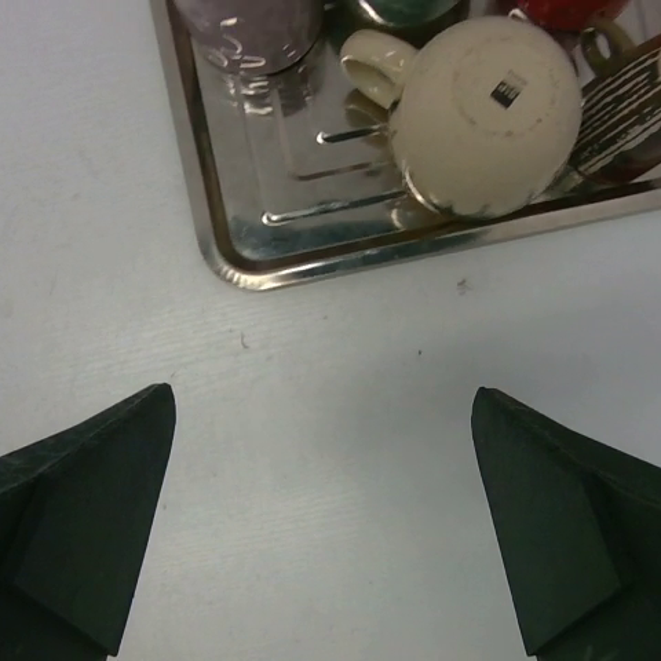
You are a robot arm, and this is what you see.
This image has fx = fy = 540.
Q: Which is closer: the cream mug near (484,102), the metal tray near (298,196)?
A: The cream mug
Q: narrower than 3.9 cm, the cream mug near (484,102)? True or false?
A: False
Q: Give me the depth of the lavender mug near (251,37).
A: 30.6 cm
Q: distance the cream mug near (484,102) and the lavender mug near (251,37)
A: 14.1 cm
